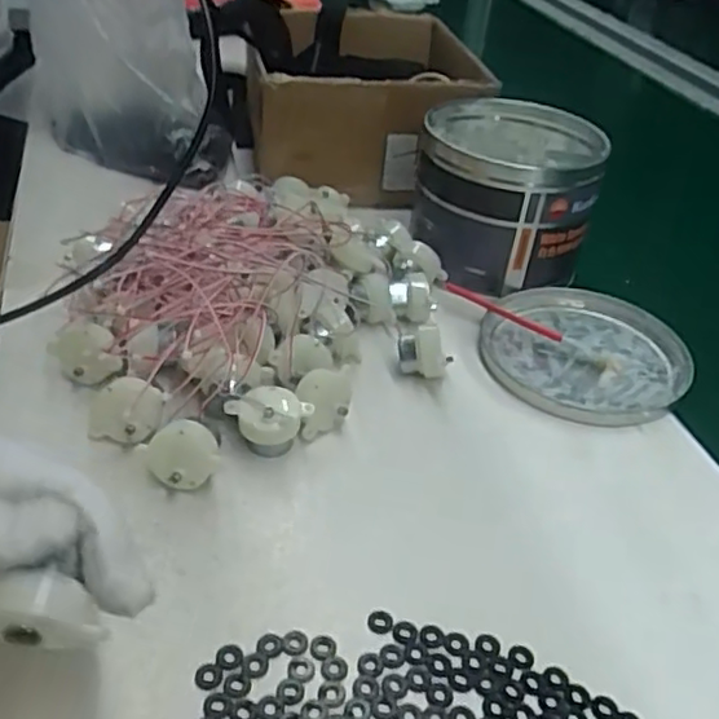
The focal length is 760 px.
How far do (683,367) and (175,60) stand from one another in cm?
46.2

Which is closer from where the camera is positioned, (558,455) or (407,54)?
(558,455)

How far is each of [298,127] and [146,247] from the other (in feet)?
0.674

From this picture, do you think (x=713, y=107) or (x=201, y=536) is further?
(x=713, y=107)

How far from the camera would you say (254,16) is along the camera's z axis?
0.650 metres

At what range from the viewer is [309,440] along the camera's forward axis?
1.333 ft

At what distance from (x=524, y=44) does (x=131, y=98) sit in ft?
3.019

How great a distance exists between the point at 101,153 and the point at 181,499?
0.387m

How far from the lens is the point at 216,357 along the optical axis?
0.417 meters

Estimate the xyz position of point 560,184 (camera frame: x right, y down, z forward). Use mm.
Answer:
(128, -111, 484)

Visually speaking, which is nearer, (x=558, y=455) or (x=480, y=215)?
(x=558, y=455)

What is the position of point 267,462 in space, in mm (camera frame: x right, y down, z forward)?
(-48, 53, 395)

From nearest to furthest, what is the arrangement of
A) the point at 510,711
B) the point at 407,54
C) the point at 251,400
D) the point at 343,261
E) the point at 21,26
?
the point at 510,711 < the point at 251,400 < the point at 343,261 < the point at 407,54 < the point at 21,26

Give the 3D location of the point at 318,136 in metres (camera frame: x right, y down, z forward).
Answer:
(-0.032, -0.173, 0.593)

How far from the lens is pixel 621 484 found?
41.0 cm

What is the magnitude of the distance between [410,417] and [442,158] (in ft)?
0.580

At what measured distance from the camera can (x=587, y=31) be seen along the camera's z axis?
4.054 ft

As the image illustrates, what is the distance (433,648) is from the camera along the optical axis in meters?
0.317

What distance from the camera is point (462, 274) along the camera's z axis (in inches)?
20.86

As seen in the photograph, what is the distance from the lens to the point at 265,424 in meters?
0.380

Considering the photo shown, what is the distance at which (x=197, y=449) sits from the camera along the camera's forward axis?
0.363 m

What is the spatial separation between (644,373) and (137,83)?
0.449m

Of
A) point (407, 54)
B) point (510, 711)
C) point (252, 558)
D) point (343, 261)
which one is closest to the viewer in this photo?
point (510, 711)
